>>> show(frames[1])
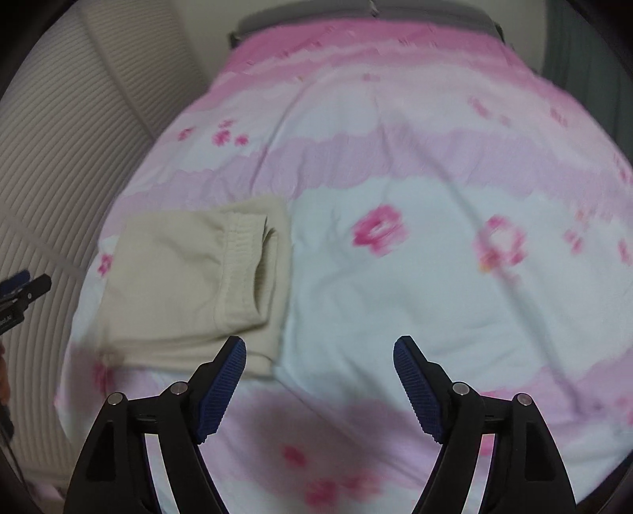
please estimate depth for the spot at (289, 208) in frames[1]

around 33.6 centimeters

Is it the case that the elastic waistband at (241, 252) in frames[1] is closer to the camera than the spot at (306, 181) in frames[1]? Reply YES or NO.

YES

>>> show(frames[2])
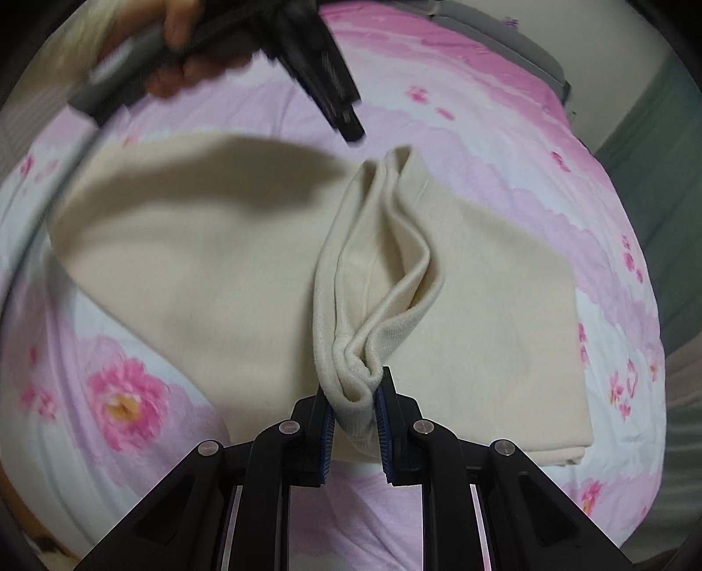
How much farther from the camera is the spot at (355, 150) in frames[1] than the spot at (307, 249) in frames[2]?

12.6 centimeters

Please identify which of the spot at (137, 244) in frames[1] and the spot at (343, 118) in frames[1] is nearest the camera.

the spot at (137, 244) in frames[1]

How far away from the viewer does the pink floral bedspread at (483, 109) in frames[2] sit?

around 40.0 centimeters

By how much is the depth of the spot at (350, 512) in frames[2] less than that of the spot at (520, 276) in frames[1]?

6.2 centimeters

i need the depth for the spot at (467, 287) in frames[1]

around 22.7 centimeters

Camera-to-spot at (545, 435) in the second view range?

around 18.7 centimeters

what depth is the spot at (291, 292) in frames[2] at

around 19.4 centimeters

